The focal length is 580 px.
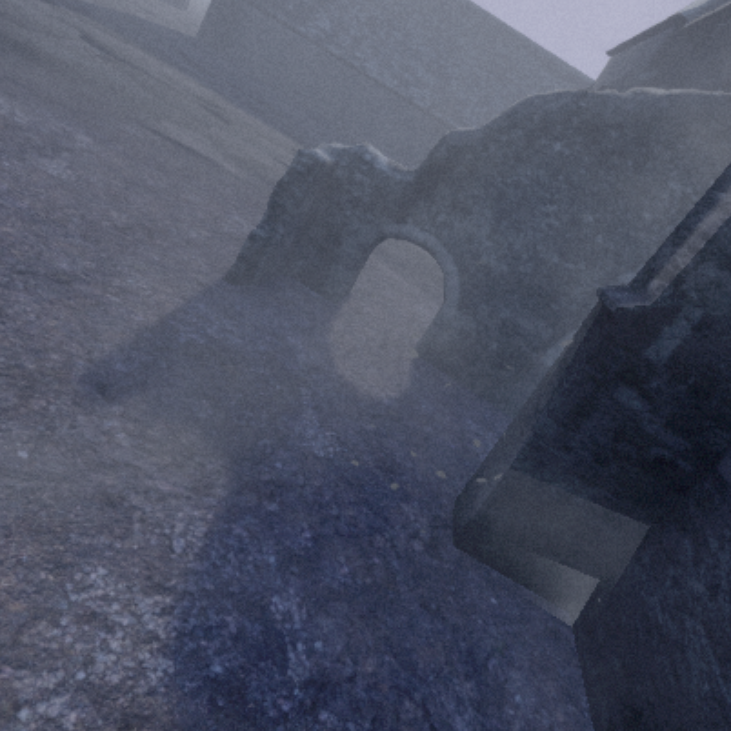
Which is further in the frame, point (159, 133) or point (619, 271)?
point (159, 133)

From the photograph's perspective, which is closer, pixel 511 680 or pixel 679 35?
pixel 511 680

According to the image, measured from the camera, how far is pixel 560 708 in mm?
3907

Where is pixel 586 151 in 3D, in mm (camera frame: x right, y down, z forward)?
(2598, -2520, 6580)

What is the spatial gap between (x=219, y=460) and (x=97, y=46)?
14.2 metres

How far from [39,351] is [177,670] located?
2.45m

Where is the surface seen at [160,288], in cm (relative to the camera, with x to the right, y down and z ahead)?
(-201, -78, 581)

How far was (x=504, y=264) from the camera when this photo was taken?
722cm

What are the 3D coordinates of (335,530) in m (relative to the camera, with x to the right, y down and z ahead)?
(-0.20, 1.15, 4.21)

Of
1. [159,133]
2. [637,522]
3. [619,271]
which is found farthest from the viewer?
[159,133]

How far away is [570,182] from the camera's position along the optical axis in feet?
22.1

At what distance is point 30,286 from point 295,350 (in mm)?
2464

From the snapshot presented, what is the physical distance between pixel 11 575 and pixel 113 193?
5.48 m

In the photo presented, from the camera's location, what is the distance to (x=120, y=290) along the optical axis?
540 centimetres

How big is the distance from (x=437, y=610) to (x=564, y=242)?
4729 millimetres

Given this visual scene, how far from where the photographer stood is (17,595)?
2.78m

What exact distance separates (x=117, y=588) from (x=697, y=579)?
11.3 ft

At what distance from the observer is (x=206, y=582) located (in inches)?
131

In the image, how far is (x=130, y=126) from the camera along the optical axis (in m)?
9.90

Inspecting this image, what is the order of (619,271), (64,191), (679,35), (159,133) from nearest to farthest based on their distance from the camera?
(64,191) → (619,271) → (159,133) → (679,35)

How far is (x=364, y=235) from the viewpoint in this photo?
750cm

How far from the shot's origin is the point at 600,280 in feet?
23.0

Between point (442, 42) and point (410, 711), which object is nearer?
point (410, 711)
